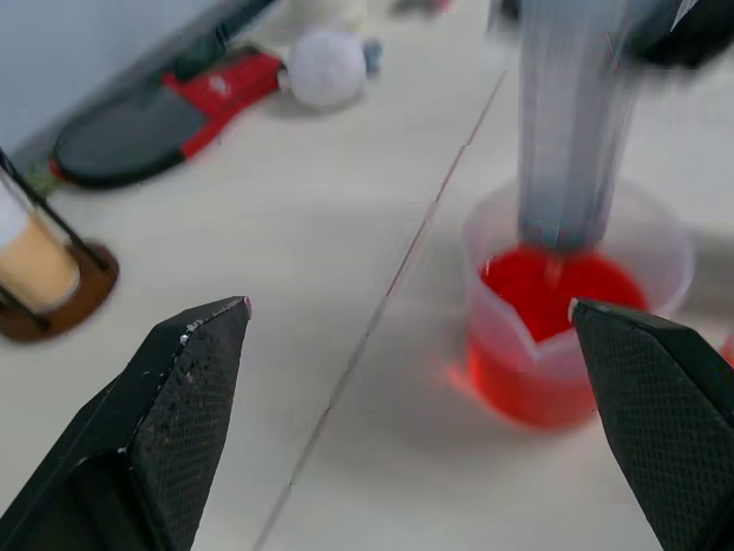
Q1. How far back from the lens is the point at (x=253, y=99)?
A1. 52.0 cm

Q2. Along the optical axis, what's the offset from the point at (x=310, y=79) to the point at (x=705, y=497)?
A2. -39.7 cm

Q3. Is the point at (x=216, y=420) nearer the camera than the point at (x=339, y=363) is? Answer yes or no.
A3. yes

